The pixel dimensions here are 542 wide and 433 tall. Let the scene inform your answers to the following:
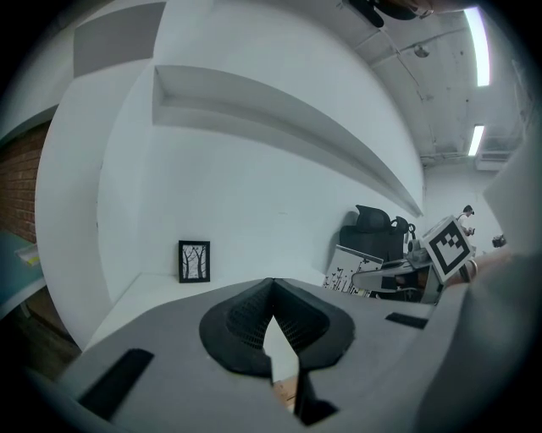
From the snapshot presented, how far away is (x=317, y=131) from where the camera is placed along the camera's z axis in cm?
56.4

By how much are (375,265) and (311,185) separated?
0.50 metres

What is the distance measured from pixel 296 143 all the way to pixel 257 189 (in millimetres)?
314

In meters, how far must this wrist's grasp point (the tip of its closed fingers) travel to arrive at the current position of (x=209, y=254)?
0.41

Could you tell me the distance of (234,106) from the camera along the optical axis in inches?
16.80

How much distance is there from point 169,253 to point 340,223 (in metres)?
0.88

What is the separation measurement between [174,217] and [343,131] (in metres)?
0.82

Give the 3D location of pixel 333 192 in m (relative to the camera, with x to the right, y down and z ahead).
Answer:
(0.353, -0.133, 0.692)

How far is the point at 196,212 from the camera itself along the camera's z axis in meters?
0.41

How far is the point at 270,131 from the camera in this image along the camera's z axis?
506 millimetres

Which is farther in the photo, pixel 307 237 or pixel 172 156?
pixel 307 237

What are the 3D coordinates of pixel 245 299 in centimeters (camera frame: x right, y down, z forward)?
(-1.7, 5.4, 7.1)

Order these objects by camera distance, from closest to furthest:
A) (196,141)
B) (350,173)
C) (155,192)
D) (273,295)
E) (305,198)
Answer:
(273,295), (155,192), (196,141), (305,198), (350,173)

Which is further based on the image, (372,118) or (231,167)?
(372,118)

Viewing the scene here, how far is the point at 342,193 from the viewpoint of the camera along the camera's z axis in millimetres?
731

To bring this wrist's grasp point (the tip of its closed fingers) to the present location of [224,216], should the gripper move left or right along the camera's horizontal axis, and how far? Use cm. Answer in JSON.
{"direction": "left", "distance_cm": 18.5}

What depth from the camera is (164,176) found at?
1.175ft

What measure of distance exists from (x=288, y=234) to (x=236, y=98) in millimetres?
622

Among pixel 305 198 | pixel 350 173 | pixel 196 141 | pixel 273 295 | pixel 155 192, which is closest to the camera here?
pixel 273 295

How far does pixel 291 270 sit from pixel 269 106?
0.75 metres

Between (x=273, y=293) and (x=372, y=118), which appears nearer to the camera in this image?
(x=273, y=293)

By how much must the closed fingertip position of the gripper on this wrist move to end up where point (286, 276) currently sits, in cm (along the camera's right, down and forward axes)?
(6.4, 24.9, 48.6)

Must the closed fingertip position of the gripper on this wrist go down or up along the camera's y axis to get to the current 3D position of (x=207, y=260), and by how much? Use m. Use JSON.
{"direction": "down", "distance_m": 0.113}

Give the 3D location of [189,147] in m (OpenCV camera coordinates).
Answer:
(-0.300, -0.246, 0.383)

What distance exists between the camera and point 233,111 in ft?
1.41

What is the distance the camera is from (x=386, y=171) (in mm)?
812

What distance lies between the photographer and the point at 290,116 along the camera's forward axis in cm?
48.3
